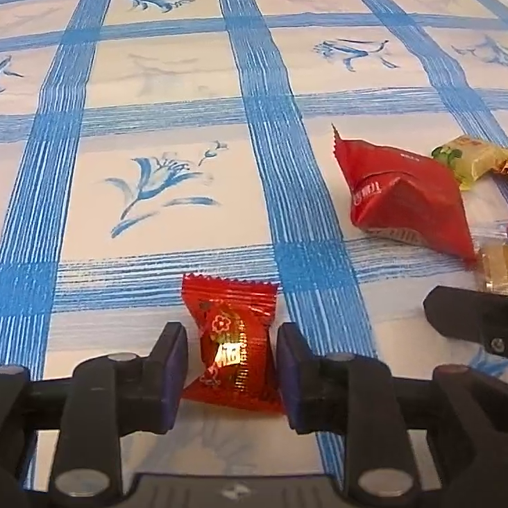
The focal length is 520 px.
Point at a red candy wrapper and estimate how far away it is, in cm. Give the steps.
Position in the image: (234, 313)
Endpoints: (230, 280), (232, 407)
Apparent size = √((232 − 230)² + (407 − 280)²) = 127 px
Actual size ≈ 3.9 cm
Depth = focal length × actual size / apparent size = 520 × 3.9 / 127 = 16.0 cm
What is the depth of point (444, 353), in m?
0.164
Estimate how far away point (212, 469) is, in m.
0.139
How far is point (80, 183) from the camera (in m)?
0.227
